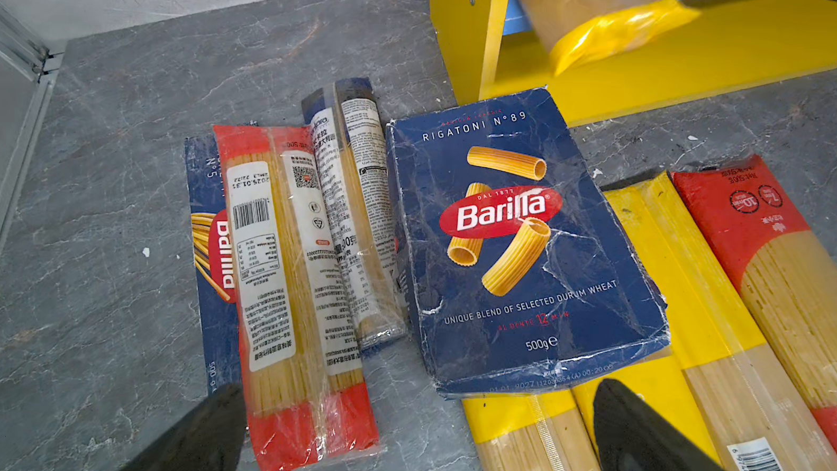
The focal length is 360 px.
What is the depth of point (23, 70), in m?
0.48
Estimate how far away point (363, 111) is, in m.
0.37
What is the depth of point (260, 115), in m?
0.41
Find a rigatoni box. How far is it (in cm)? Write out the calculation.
Location: (512, 242)
Edges: (490, 100), (554, 389)
Size in the image = sqrt((554 - 490)**2 + (389 - 100)**2) = 296 px
True size ~ 20.6 cm
Distance from the camera = focal length * true size / size in the image = 360 * 20.6 / 296 = 25.1 cm
